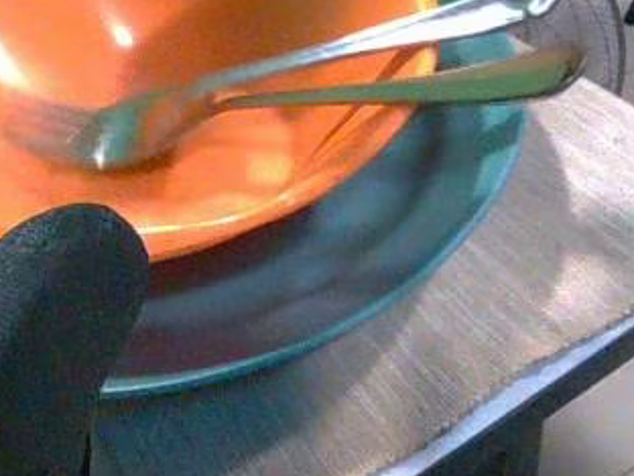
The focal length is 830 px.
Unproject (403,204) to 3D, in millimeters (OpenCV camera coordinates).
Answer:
(26, -10, 253)

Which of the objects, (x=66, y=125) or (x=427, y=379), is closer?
(x=427, y=379)

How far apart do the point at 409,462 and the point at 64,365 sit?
0.152m

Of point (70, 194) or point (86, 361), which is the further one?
point (70, 194)

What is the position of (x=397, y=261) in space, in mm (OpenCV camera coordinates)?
(22, 6, 231)

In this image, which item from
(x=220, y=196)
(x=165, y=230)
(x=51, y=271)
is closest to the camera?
(x=51, y=271)

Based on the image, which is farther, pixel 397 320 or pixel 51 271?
pixel 397 320

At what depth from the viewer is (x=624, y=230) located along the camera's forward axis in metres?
0.258

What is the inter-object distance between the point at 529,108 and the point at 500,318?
98 mm

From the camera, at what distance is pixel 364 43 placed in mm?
236

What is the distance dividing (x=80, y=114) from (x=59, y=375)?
9.36 inches

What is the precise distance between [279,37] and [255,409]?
0.136m

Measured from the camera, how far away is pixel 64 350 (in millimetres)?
78

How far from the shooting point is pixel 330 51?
0.240 metres

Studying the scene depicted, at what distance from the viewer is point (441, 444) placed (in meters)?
0.217

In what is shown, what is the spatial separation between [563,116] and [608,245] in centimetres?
6.4

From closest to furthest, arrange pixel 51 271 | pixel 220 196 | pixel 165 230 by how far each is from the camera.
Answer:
pixel 51 271 → pixel 165 230 → pixel 220 196

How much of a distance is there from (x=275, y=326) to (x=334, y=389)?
1.02 inches

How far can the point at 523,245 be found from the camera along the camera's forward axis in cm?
25.9

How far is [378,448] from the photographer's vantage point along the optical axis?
0.714ft

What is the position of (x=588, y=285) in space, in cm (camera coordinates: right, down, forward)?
(8.0, 1.4, 24.6)

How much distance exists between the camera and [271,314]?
0.228m

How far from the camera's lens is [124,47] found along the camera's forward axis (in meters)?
0.315
